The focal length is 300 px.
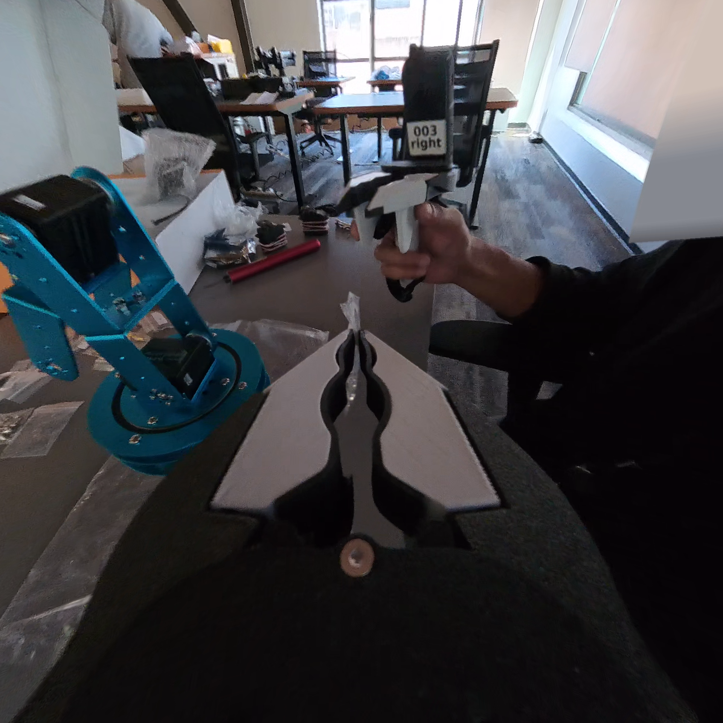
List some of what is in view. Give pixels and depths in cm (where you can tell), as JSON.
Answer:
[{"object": "worktop", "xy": [309, 289], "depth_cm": 44.2}, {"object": "clear plastic bag", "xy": [351, 313]}]

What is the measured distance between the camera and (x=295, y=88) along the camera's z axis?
7.736 ft

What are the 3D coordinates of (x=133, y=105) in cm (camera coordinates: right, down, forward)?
(-163.5, -183.2, 217.1)

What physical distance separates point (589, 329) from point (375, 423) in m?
0.302

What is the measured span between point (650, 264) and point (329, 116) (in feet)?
7.233

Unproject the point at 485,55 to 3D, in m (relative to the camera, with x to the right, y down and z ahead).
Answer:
(0.620, -1.527, 1.516)

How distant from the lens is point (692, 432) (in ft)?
0.671

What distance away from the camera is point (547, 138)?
3.995m

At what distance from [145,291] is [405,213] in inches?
7.83

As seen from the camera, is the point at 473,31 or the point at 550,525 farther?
the point at 473,31

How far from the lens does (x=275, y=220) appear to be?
630 millimetres

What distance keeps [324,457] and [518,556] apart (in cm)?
4.4

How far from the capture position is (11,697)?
0.549 feet

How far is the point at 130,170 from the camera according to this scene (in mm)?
2380

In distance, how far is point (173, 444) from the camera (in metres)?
0.190

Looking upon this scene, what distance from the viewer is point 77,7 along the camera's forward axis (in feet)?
1.447

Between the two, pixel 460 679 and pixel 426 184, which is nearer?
pixel 460 679

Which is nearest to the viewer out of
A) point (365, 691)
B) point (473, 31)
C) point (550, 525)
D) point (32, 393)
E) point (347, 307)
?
point (365, 691)
